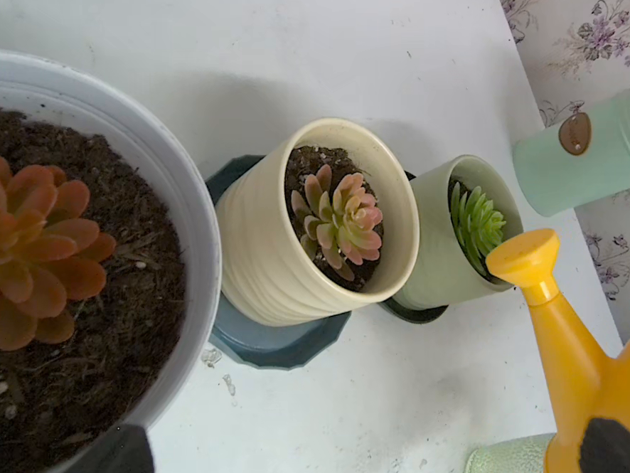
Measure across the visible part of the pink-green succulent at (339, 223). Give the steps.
Physical size ≈ 5.6 cm
Endpoints: (313, 175), (361, 262)
Size in the image = √((361 − 313)² + (262 − 175)²) = 99 px
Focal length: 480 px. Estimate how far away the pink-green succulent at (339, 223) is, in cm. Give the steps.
Distance from the camera = focal length × physical size ÷ size in the image = 480 × 5.6 ÷ 99 = 27.2 cm
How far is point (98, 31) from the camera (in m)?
0.31
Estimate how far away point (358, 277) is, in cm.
29.2
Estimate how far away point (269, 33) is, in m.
0.41
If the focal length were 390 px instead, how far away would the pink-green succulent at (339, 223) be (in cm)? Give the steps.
Distance from the camera = focal length × physical size ÷ size in the image = 390 × 5.6 ÷ 99 = 22.1 cm
